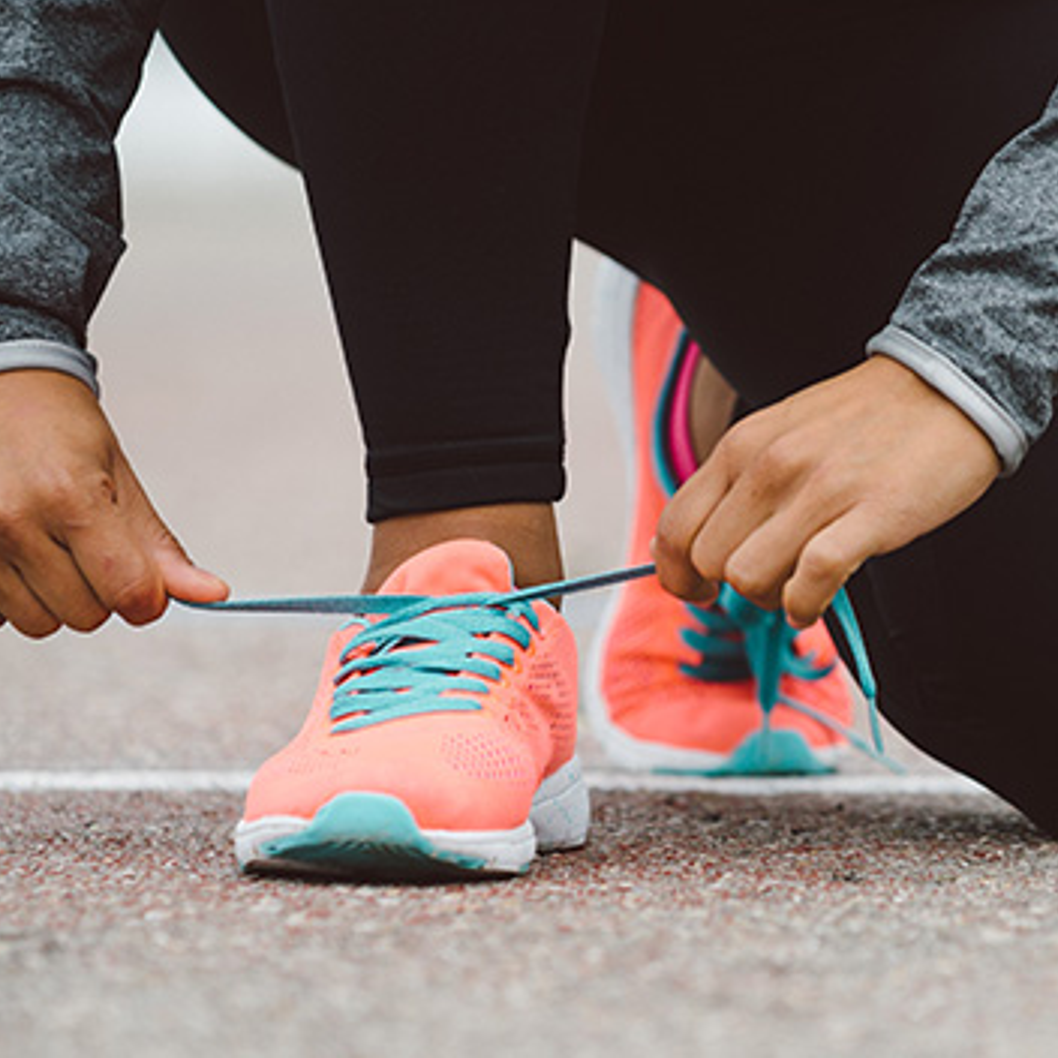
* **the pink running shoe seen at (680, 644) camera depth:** 6 ft.
